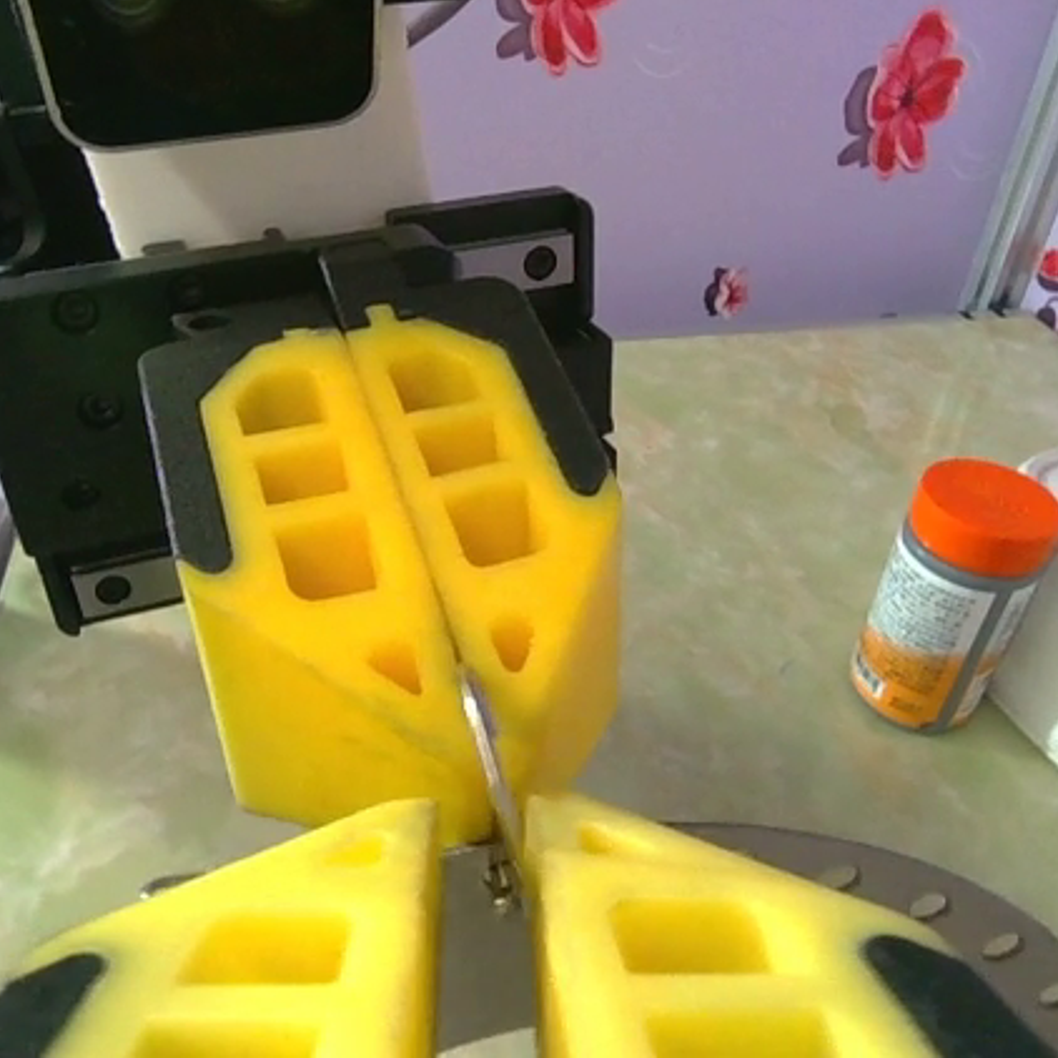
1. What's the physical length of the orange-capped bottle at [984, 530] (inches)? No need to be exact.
5in.
